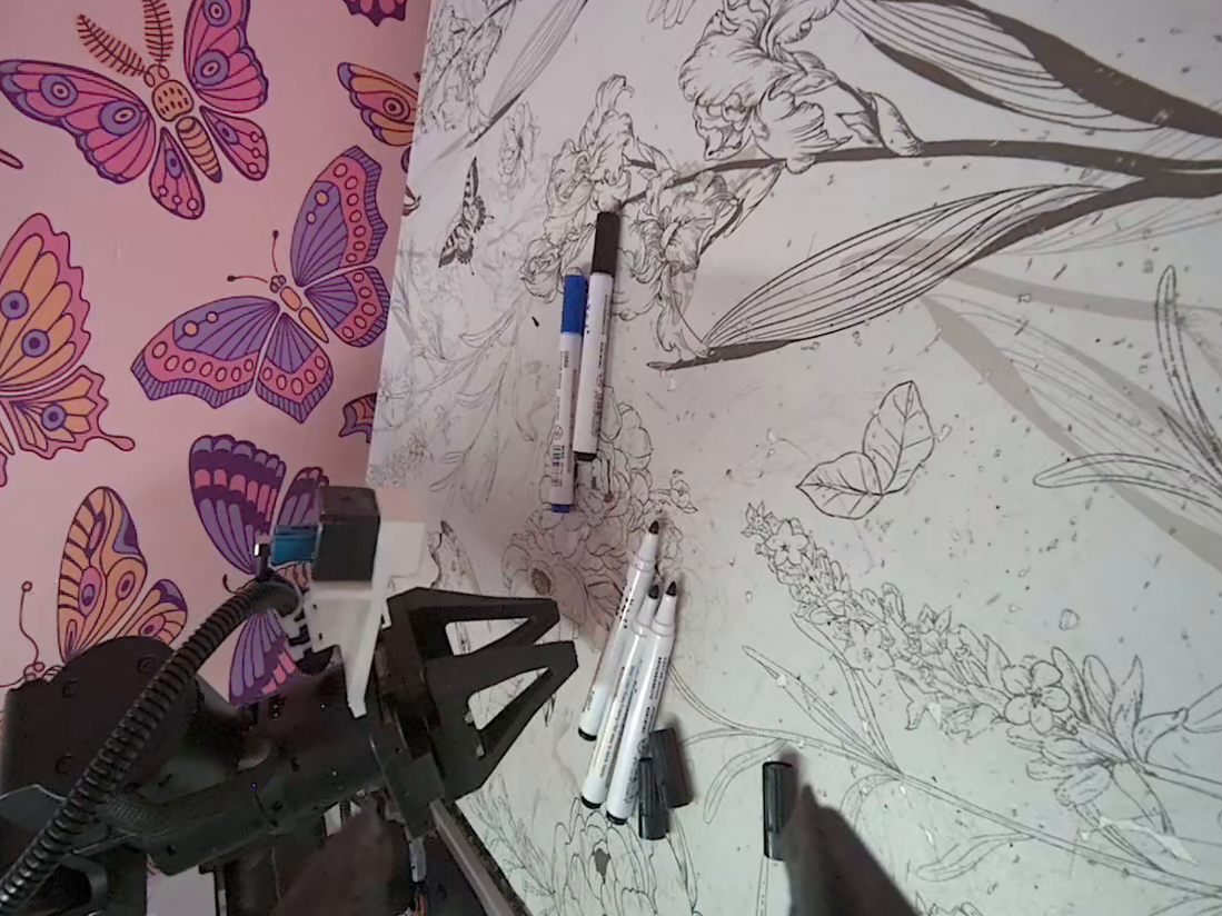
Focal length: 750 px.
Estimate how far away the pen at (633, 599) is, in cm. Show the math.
Real span ≈ 12.3 cm
Edge pixels: (587, 739), (659, 523)
Span in the image = √((659 − 587)² + (739 − 523)²) = 228 px
Depth = focal length × real span / span in the image = 750 × 12.3 / 228 = 40.5 cm
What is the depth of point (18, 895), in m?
0.272
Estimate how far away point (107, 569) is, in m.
0.703
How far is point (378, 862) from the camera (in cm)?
9.1
